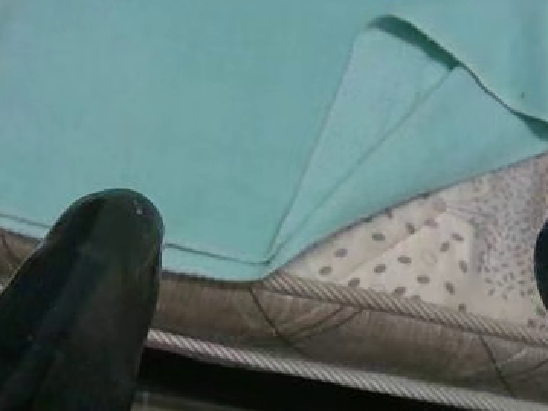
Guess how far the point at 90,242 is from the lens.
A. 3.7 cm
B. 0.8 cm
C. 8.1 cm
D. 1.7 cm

C

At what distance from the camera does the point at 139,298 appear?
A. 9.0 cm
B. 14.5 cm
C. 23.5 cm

A

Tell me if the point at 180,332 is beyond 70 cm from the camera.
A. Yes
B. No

B

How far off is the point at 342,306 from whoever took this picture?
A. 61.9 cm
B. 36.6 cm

B

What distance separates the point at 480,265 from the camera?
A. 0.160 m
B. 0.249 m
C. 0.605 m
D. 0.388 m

D

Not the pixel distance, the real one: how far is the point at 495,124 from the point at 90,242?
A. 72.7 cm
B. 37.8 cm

B

